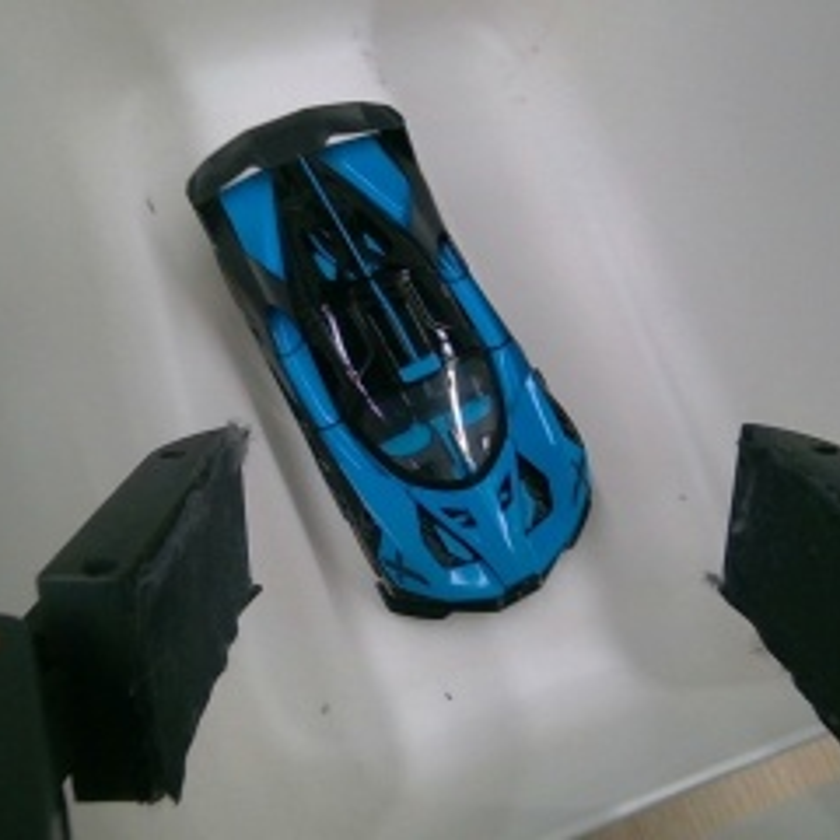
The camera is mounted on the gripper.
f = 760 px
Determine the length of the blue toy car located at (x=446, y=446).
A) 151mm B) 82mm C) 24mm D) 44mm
A
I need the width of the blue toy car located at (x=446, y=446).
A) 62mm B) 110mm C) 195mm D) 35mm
A
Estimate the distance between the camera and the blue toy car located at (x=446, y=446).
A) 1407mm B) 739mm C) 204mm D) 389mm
C
